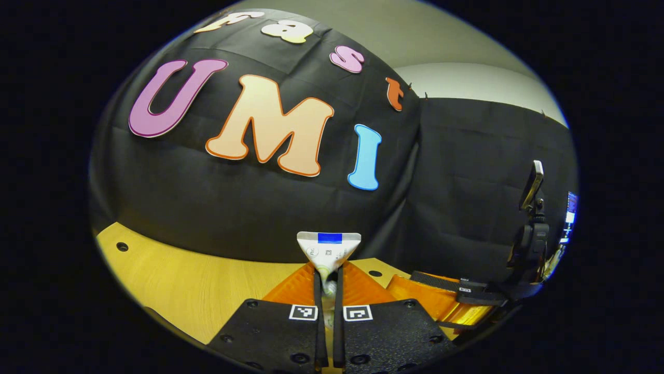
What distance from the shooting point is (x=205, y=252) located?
1.156ft

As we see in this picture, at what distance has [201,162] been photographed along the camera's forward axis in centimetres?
32.9

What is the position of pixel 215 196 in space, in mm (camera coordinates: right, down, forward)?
(-311, 14, 363)

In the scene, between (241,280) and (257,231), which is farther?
(257,231)

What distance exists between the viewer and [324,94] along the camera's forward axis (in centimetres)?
50.5

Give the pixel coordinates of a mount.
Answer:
(535, 239)

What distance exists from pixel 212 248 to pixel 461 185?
1.042m

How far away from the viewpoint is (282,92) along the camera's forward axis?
42.3 cm

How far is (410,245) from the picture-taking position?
2.550 feet

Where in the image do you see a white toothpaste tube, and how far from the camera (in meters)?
(329, 249), 0.118 meters

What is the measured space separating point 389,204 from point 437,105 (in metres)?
0.798

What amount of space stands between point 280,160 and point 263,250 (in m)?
0.314

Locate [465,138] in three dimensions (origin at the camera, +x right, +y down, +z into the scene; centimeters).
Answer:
(71.3, -32.5, 62.9)

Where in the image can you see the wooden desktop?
[196,280]

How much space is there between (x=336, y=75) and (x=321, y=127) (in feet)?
0.946

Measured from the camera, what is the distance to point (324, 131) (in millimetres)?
524

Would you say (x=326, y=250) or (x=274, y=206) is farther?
(x=274, y=206)

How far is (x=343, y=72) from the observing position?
1.703ft

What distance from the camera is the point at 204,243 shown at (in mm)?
348

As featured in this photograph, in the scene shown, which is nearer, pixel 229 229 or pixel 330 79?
pixel 229 229
